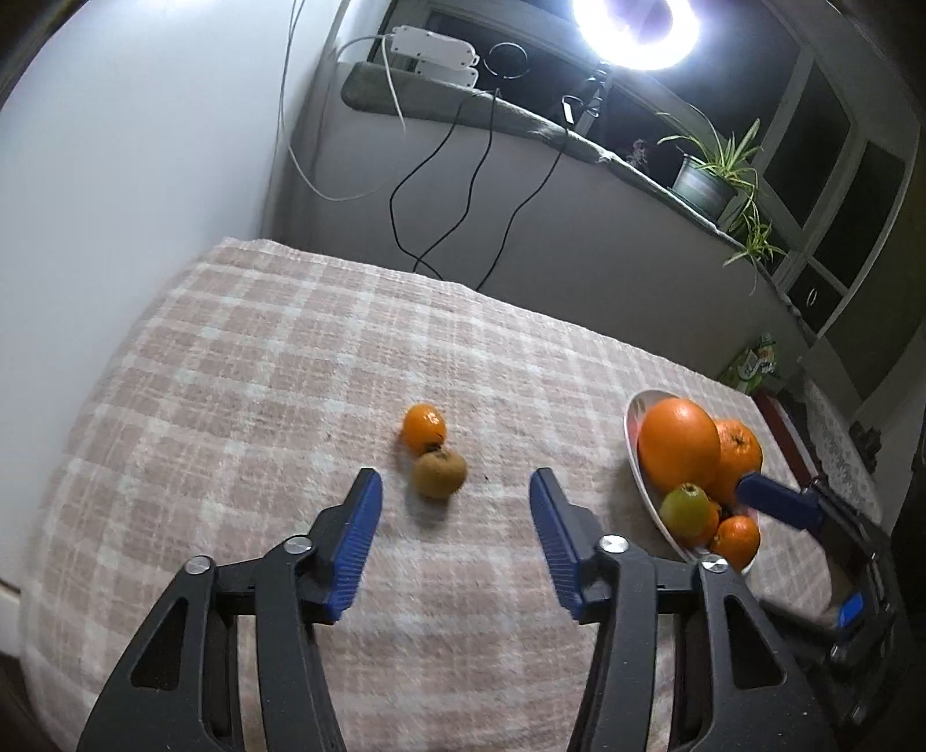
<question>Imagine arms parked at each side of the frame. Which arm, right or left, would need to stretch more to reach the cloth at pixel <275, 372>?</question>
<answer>Right.</answer>
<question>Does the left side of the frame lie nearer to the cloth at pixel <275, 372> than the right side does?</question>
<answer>Yes.</answer>
